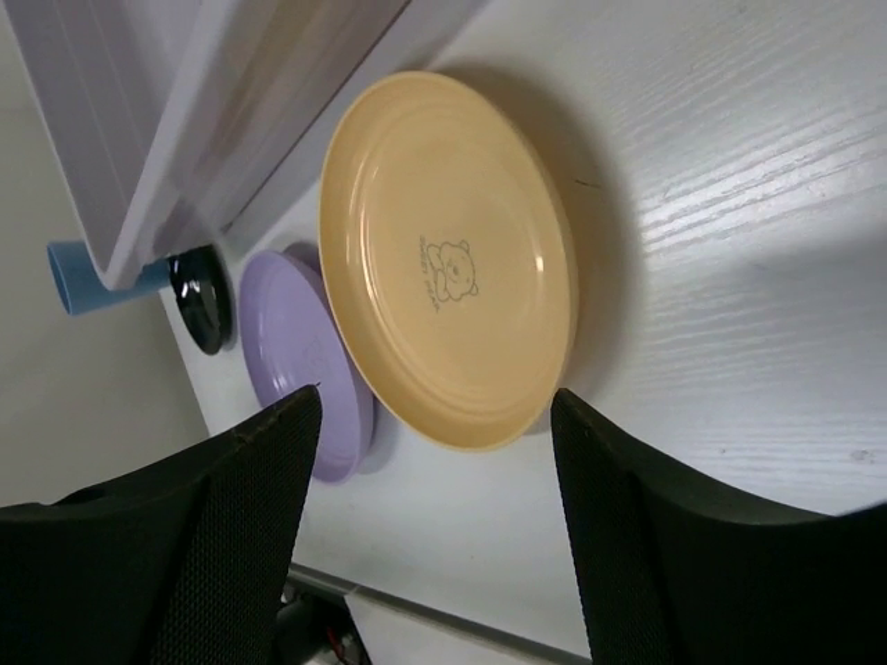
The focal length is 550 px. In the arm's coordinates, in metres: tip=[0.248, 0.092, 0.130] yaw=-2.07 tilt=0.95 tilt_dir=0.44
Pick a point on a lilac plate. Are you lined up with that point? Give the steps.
Lilac plate: at (294, 349)
Going straight down, the gripper lands at: (658, 307)
Offset right in the picture ≈ -0.330 m
Offset up in the picture ≈ -0.122 m
Picture right, in the arm's axes = (cos(yaw), sin(yaw)) = (cos(-2.07), sin(-2.07)) = (-0.479, -0.878)
Picture up, in the arm's axes = (-sin(yaw), cos(yaw)) = (0.878, -0.479)
Move = offset right × picture right + offset up × picture up = -0.330 × (-0.479, -0.878) + (-0.122) × (0.878, -0.479) = (0.051, 0.348) m
Target = tip + move = (0.248, 0.092) + (0.051, 0.348) = (0.299, 0.440) m
Length of the move = √(0.051² + 0.348²) = 0.352 m
Lined up (within 0.02 m)? 0.352 ≥ 0.02, so no
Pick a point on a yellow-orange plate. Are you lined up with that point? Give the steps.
Yellow-orange plate: at (448, 259)
Going straight down, the gripper lands at: (658, 307)
Offset right in the picture ≈ -0.124 m
Offset up in the picture ≈ -0.003 m
Picture right, in the arm's axes = (cos(yaw), sin(yaw)) = (cos(-2.07), sin(-2.07)) = (-0.479, -0.878)
Picture up, in the arm's axes = (-sin(yaw), cos(yaw)) = (0.878, -0.479)
Move = offset right × picture right + offset up × picture up = -0.124 × (-0.479, -0.878) + (-0.003) × (0.878, -0.479) = (0.057, 0.110) m
Target = tip + move = (0.248, 0.092) + (0.057, 0.110) = (0.305, 0.202) m
Length of the move = √(0.057² + 0.110²) = 0.124 m
Lined up (within 0.02 m)? 0.124 ≥ 0.02, so no
